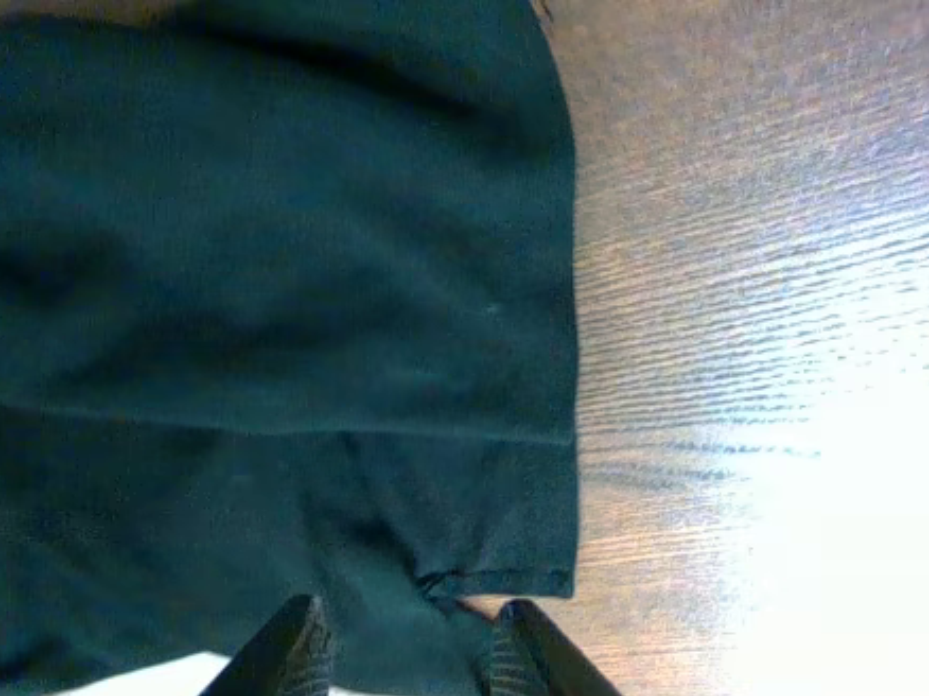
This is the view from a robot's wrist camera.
Q1. lateral delta fingertips to the dark cloth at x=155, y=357
Measure in millimetres.
A1. Left 87 mm.

Q2. How far must you still advance to be level with the dark cloth in millimetres?
A2. Approx. 146 mm.

